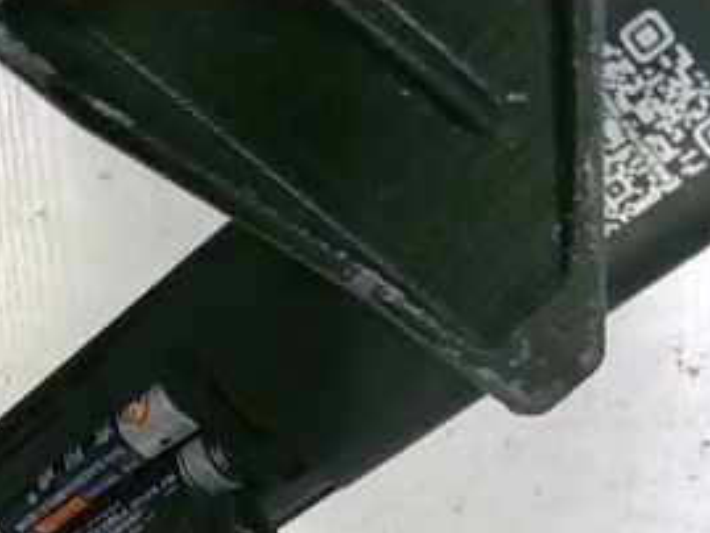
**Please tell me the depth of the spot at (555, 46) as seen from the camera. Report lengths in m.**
About 0.11 metres

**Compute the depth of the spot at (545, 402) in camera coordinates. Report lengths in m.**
About 0.13 metres

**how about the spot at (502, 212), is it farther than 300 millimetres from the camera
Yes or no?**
No

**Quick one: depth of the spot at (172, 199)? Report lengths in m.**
About 0.30 metres

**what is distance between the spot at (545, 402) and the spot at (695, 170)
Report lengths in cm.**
About 3 centimetres

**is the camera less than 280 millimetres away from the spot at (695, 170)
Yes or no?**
Yes

